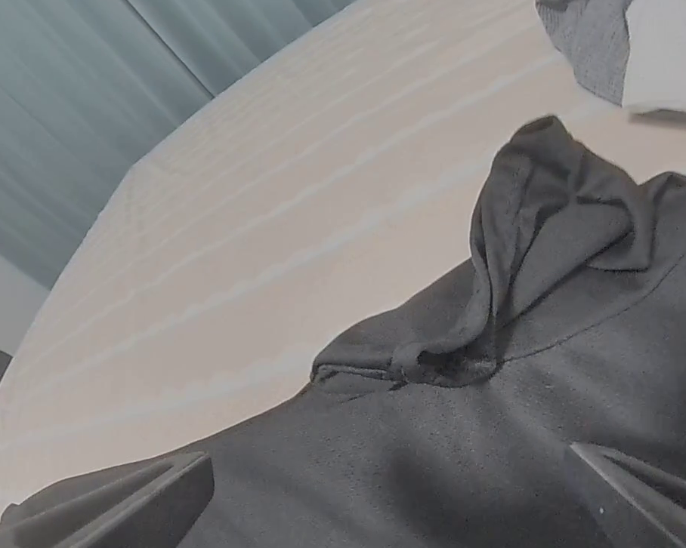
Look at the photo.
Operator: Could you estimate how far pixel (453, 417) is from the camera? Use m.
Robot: Roughly 0.128m from the viewpoint.
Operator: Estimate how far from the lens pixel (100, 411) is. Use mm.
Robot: It's 307mm away.
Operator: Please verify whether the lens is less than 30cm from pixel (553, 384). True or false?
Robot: True
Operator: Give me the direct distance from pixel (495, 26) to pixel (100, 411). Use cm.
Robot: Roughly 49.8cm in a straight line.
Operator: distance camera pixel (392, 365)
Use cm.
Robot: Close to 14.2cm.
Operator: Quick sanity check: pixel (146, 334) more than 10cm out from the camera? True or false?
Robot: True
